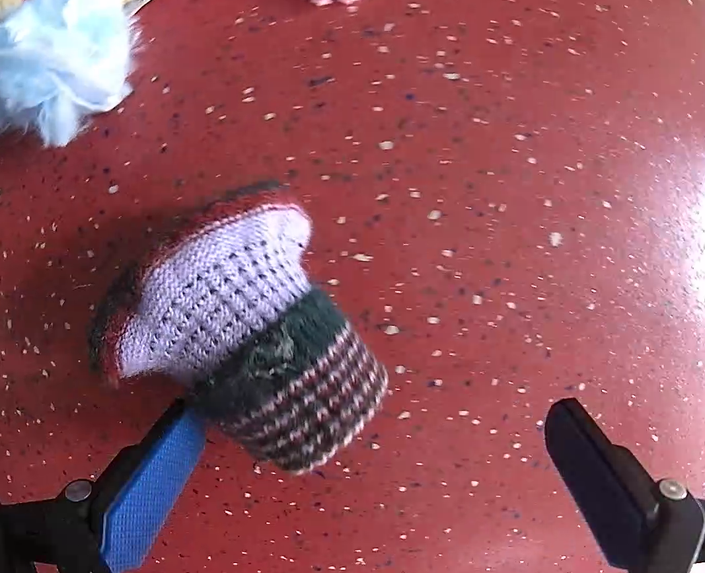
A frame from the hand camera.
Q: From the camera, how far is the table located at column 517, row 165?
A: 13.5 cm
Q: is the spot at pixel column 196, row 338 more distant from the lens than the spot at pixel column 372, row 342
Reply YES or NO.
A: NO
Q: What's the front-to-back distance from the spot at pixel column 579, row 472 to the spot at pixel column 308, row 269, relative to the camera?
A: 5.8 cm
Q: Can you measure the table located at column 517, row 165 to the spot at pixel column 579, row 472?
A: 10.6 cm
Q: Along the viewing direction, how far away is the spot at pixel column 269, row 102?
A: 13.0 cm
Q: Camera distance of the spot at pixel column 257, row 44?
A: 12.7 cm
